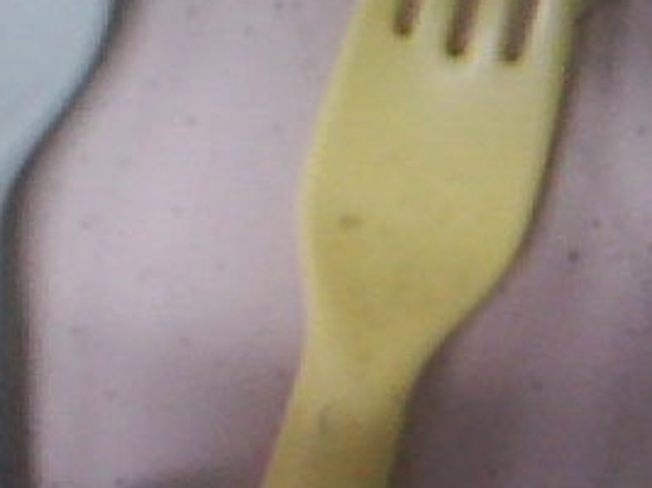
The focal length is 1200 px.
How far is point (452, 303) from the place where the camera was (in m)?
0.13

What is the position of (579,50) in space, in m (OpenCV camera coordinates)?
(0.028, -0.021, 0.133)

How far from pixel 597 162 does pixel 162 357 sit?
53 millimetres

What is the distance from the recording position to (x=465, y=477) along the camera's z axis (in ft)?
0.44

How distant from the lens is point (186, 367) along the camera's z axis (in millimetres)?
134

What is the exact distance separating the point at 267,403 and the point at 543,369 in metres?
0.03

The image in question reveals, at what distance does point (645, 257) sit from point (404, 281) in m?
0.03

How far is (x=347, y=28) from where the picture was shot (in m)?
0.14

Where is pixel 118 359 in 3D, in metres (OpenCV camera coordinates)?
(-0.023, 0.013, 0.134)

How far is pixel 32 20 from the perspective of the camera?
0.419 feet

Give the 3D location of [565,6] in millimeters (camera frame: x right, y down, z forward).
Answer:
(25, -25, 130)

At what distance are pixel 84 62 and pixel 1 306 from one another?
28 millimetres

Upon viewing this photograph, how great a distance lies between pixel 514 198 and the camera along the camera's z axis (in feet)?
0.43

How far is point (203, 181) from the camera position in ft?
0.44

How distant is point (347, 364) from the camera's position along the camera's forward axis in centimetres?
13.0

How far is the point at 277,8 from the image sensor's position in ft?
0.44

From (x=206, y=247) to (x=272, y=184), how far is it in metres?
0.01
